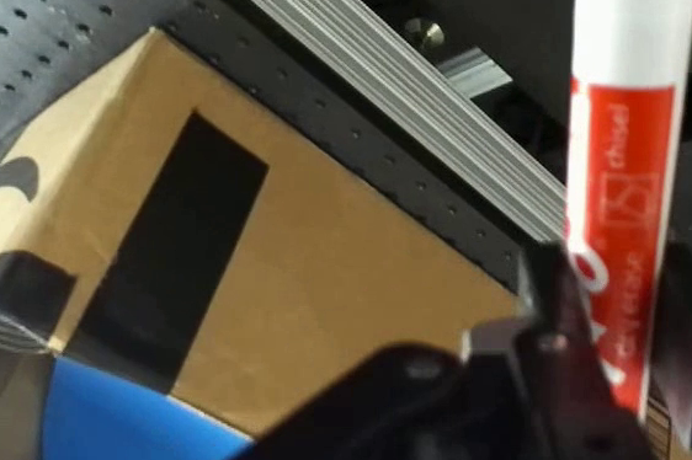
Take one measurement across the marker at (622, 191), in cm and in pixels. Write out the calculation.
True span ≈ 1.7 cm
Opposite edges: (567, 185), (671, 198)
Span in pixels = √((671 - 567)² + (198 - 185)²) = 105 px
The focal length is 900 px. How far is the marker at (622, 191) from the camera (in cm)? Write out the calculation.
Distance from the camera = focal length × true span / span in pixels = 900 × 1.7 / 105 = 14.6 cm
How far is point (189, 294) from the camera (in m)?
0.412
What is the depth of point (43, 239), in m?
0.378
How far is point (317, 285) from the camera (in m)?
0.467
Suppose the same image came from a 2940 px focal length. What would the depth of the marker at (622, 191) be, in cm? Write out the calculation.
Distance from the camera = focal length × true span / span in pixels = 2940 × 1.7 / 105 = 47.6 cm
